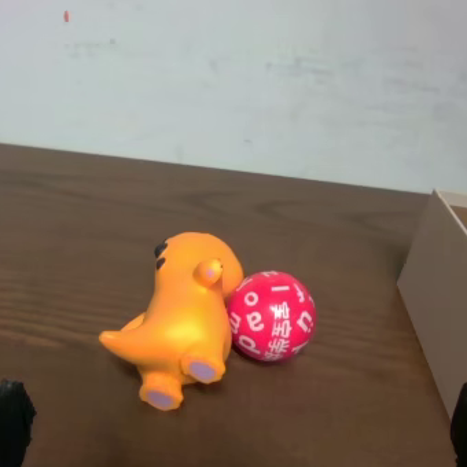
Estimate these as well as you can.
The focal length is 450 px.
**Question:** Suppose the red numbered ball and the orange dinosaur swapped positions. From the camera's view, which side of the red numbered ball would the orange dinosaur sit on, left or right?
A. left
B. right
**Answer:** B

**Question:** Is it untrue that the red numbered ball is not right of the orange dinosaur?
A. yes
B. no
**Answer:** A

